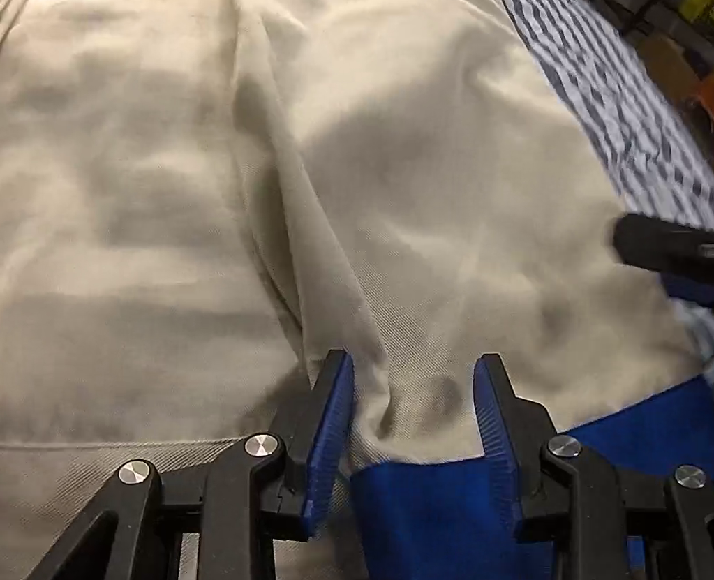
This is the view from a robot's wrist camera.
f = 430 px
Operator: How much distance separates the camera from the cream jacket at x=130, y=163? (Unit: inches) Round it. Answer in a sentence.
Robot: The cream jacket at x=130, y=163 has a depth from the camera of 5 inches.
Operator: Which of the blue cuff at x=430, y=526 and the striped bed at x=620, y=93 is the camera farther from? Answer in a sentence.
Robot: Of the two, the blue cuff at x=430, y=526 and the striped bed at x=620, y=93, the farther is the striped bed.
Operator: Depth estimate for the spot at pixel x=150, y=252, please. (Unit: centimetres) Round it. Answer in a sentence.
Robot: The distance between the lens and the spot at pixel x=150, y=252 is 13 centimetres.
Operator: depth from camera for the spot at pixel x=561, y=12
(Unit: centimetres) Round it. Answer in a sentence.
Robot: The spot at pixel x=561, y=12 is at a depth of 31 centimetres.
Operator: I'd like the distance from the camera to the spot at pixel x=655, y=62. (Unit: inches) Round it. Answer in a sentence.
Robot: The range from the camera to the spot at pixel x=655, y=62 is 49 inches.
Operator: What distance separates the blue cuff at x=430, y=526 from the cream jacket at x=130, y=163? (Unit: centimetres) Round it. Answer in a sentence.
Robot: Taking depth into account, the blue cuff at x=430, y=526 and the cream jacket at x=130, y=163 are 15 centimetres apart.
